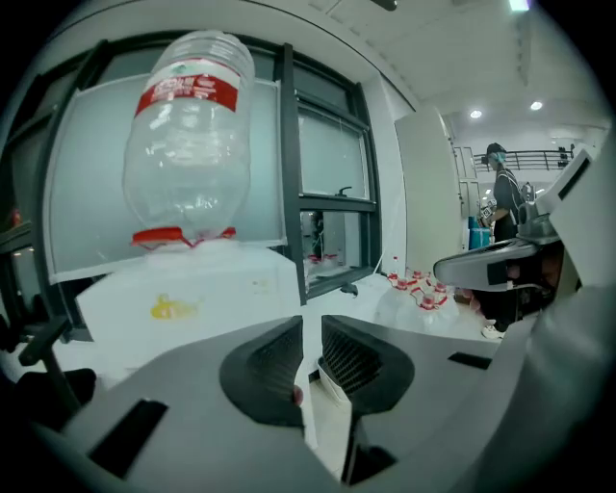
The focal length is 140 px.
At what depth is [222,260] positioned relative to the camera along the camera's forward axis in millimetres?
165

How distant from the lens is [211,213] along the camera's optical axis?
0.645ft

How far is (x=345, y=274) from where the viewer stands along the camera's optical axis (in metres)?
1.274

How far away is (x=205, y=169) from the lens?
0.164 m

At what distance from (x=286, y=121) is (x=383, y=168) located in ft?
3.094

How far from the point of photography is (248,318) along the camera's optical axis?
157 mm

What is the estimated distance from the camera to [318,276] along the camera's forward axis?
51.49 inches

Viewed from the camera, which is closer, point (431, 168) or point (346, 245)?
point (431, 168)

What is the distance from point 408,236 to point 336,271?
75.2 centimetres

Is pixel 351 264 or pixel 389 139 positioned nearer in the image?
pixel 389 139

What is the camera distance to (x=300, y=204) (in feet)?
2.839

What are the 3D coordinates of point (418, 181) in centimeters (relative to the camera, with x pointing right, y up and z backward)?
(88.6, 51.4, -94.3)

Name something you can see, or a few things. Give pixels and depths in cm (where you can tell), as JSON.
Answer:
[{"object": "dispenser", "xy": [192, 298], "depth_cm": 12.3}, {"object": "person", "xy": [506, 193]}]

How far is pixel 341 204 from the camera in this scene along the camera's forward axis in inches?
41.41

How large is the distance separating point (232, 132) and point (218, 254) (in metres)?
0.190

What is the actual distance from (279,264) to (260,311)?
0.209 ft

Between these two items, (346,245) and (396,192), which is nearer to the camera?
(396,192)

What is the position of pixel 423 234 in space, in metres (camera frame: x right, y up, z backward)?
(0.921, 0.088, -0.979)
